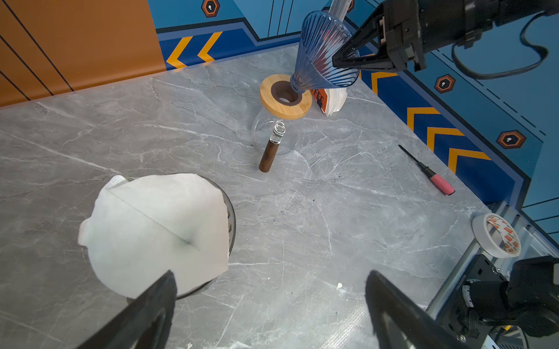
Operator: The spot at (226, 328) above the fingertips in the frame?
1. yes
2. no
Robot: 2
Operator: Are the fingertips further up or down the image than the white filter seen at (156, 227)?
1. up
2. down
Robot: 2
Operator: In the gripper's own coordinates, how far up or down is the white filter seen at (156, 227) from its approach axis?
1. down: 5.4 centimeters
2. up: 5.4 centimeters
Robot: 1
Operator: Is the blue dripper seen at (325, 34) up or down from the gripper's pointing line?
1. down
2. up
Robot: 2
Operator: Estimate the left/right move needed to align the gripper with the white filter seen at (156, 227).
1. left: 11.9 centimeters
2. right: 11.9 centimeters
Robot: 1
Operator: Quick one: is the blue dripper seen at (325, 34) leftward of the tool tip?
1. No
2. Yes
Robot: 1
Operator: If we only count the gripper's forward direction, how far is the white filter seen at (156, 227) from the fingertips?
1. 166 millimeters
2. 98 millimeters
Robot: 2
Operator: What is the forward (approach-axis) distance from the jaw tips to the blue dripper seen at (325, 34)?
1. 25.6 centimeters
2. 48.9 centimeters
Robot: 1
